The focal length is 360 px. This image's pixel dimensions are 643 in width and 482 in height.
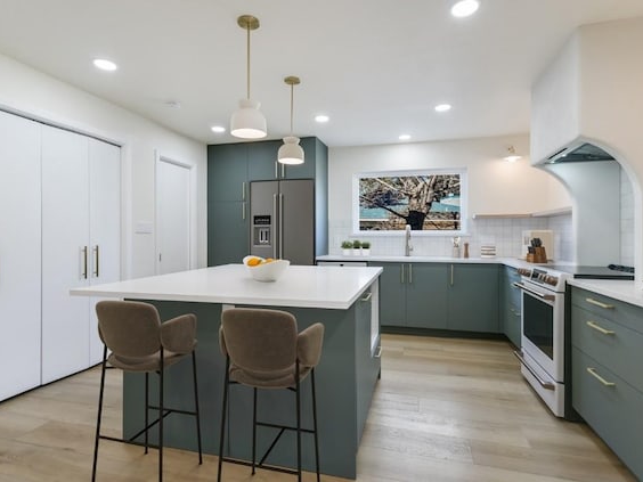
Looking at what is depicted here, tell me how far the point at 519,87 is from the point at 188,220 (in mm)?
3916

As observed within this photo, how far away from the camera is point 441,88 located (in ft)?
10.1

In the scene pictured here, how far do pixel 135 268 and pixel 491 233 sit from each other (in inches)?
166

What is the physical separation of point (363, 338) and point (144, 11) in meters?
2.26

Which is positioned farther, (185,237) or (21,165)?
(185,237)

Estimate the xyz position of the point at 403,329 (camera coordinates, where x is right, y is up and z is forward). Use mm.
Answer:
(994, -1084, 4378)

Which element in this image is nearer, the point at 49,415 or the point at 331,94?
the point at 49,415

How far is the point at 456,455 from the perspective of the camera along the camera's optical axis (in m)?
1.96

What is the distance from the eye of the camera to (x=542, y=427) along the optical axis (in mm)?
2228

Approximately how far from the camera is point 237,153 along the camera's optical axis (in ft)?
16.2

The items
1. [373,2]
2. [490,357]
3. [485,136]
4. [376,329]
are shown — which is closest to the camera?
[373,2]

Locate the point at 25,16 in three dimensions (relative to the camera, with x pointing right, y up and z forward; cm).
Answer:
(-173, 132, 214)

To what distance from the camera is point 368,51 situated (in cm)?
249

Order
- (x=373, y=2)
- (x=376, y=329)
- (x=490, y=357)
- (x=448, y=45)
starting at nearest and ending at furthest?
(x=373, y=2), (x=448, y=45), (x=376, y=329), (x=490, y=357)

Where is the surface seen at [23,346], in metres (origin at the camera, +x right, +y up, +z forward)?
(-2.26, -0.80, 2.76)

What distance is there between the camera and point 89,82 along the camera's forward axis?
3032 millimetres

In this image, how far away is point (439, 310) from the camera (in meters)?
4.17

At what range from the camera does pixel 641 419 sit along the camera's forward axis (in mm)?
1600

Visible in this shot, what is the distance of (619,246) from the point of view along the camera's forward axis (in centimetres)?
284

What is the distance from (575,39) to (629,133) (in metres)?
0.67

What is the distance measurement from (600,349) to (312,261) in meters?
3.11

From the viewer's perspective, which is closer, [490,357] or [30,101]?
[30,101]

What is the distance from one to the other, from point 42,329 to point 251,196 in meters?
2.69
